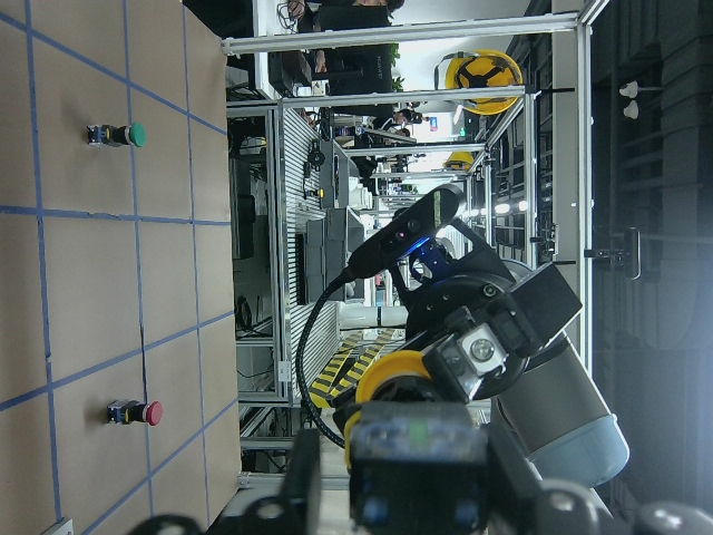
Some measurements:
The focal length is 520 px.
> What's the depth of the table located at (89,279) in this frame? Give it in inches.
Approximately 31.6 inches
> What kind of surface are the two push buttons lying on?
A brown surface marked with a tape grid
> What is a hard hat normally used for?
It protects a person's head from knocks and falling objects.
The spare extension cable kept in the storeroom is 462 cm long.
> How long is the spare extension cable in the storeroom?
462 cm
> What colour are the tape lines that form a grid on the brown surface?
Blue
